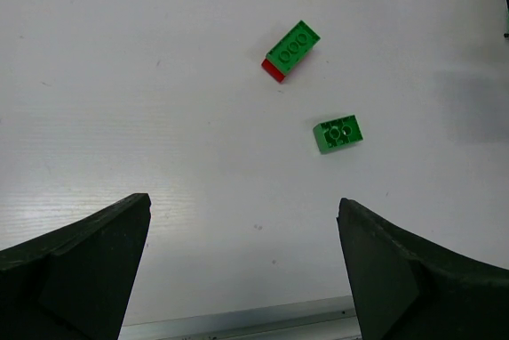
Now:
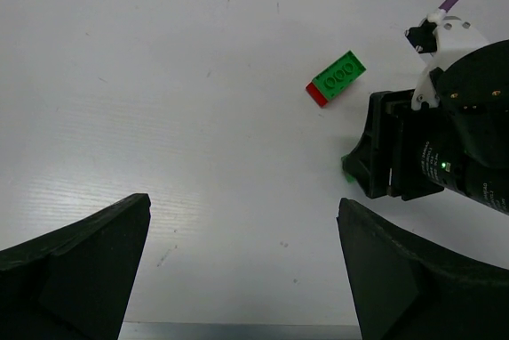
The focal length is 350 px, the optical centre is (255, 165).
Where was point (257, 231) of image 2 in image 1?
[229, 218]
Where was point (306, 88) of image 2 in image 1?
[262, 65]
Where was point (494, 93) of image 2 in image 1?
moved
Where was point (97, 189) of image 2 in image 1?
[56, 198]
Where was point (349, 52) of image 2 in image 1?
[301, 22]
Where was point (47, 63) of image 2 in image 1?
out of view
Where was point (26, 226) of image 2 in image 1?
out of view
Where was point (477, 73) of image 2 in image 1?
moved
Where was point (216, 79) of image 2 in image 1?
[166, 68]
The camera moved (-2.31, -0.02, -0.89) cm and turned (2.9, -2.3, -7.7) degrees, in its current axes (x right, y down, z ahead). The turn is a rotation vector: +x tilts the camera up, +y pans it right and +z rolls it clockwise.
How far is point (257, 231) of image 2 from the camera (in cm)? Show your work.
Same point in image 1: (229, 218)
Lens distortion: small
With the camera's turn undone = (229, 218) rotated by (-2.9, 2.3, 7.7) degrees = (235, 233)
Shift in x = 235 - 257 = -22 px
Pixels from centre = 235 - 255 = -20 px
Depth = (focal length * move right - pixels from centre * move ahead) / shift = (350 * (-2.31) - (-20) * (-0.89)) / (-22) = (-808.5 - 17.8) / (-22) = -826.3 / (-22) = 37.6 cm
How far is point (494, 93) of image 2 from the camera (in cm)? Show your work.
Same point in image 1: it moved, so can't triangulate
Depth by eye: about 18.3 cm
